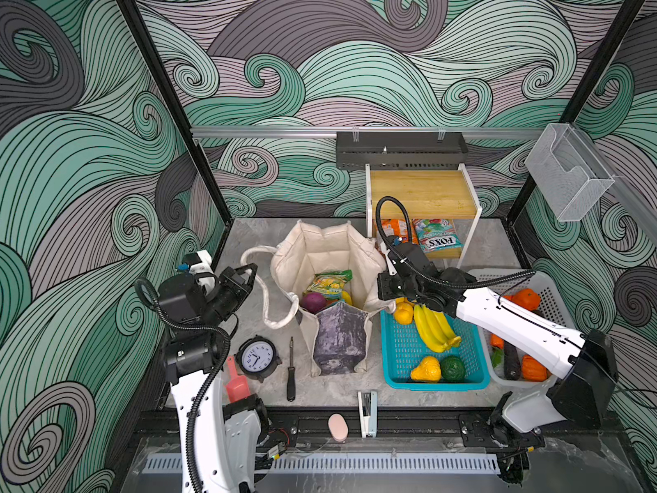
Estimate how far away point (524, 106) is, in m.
0.924
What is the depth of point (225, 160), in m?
1.068
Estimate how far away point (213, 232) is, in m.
1.173
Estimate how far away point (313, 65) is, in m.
0.835
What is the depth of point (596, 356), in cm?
45.9
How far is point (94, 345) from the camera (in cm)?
64.9
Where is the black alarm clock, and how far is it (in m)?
(256, 357), 0.846 m
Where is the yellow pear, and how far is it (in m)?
(429, 369), 0.793 m
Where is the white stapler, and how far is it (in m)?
(368, 401), 0.771 m
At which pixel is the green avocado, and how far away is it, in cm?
(452, 369), 79.8 cm
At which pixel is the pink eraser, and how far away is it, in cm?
(337, 425), 74.3 cm
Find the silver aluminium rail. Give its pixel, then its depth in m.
(523, 133), 0.965 m
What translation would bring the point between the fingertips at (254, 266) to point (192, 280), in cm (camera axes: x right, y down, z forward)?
-3.9, 1.0, -19.2
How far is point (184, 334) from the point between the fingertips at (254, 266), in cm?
22.2
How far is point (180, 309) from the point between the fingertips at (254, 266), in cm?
22.6
